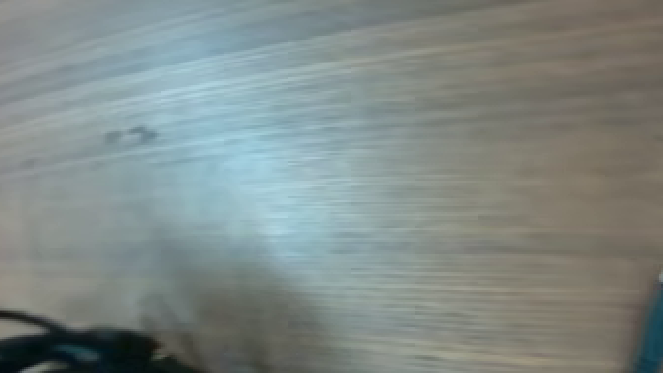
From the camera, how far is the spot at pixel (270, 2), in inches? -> 12.4 inches
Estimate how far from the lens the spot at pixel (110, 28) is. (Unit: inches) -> 14.4 inches
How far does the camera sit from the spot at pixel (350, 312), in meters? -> 0.292 meters
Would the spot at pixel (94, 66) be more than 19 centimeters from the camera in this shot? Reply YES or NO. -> YES
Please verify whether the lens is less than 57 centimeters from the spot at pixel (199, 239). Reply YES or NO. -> YES
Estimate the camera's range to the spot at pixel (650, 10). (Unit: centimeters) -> 23.3 centimeters
